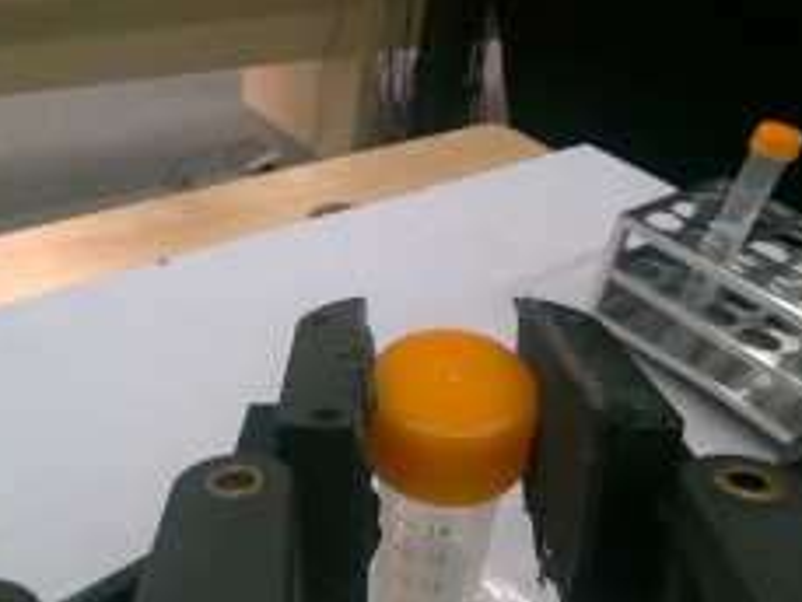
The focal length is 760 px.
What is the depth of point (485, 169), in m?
0.637
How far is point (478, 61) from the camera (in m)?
1.553
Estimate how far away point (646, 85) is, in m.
1.275
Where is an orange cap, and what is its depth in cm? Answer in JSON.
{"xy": [453, 383], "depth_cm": 9.4}
